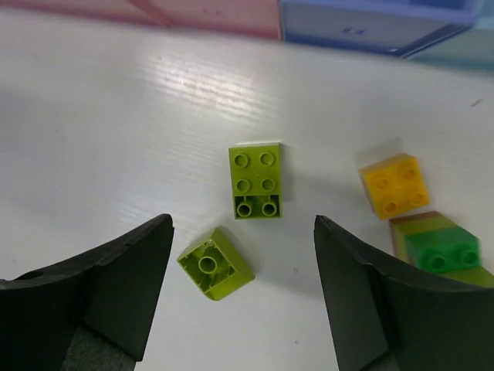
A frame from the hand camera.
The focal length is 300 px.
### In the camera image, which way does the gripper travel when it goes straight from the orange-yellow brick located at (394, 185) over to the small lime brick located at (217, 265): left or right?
left

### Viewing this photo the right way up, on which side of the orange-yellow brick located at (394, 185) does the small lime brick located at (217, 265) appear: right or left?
left

